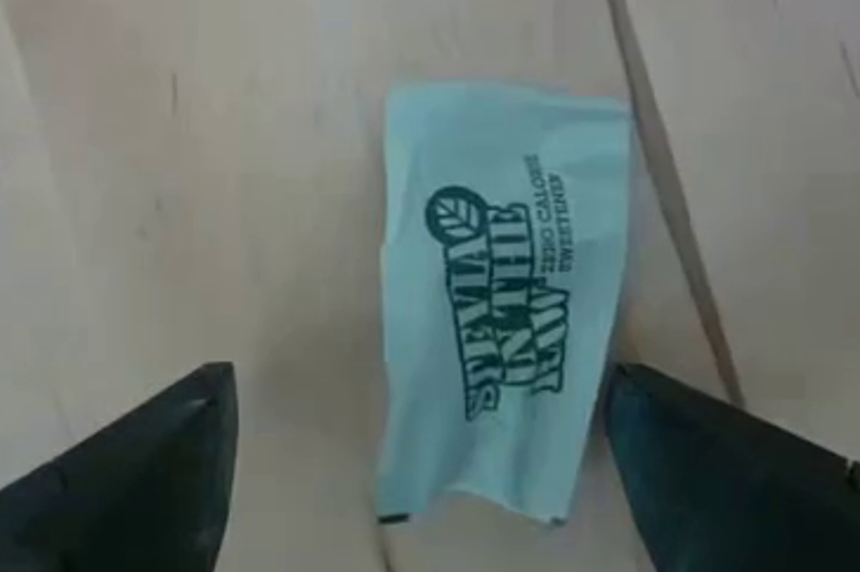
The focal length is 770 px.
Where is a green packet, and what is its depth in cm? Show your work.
Position in the image: (506, 154)
Edge pixels: (498, 502), (509, 87)
Span in the image = sqrt((509 - 498)^2 + (502 - 87)^2) = 415 px
Real span ≈ 5.9 cm
Distance = focal length * real span / span in the image = 770 * 5.9 / 415 = 10.9 cm
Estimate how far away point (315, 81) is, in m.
0.111
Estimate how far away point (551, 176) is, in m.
0.105
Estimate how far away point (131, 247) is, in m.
0.114
